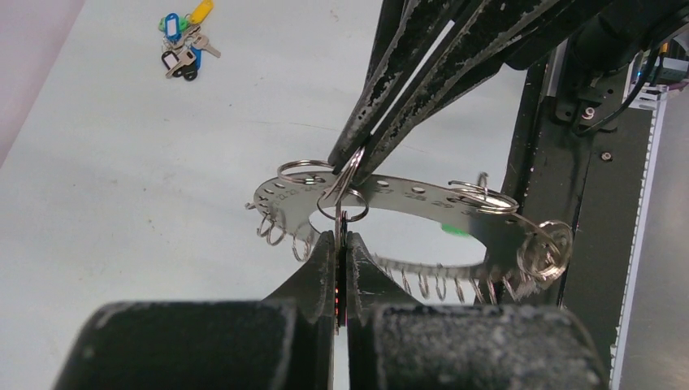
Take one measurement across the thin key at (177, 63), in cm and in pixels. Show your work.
Actual size ≈ 4.2 cm
Edge pixels: (169, 69), (192, 53)
Size in the image = √((192 - 169)² + (69 - 53)²) = 28 px
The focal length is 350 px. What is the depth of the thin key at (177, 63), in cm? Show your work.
Depth = focal length · actual size / size in the image = 350 · 4.2 / 28 = 52.5 cm
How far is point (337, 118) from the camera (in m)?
0.468
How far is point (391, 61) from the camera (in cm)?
8.7
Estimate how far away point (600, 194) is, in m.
0.396
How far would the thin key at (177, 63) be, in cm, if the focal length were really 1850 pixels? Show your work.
Depth = focal length · actual size / size in the image = 1850 · 4.2 / 28 = 277.5 cm
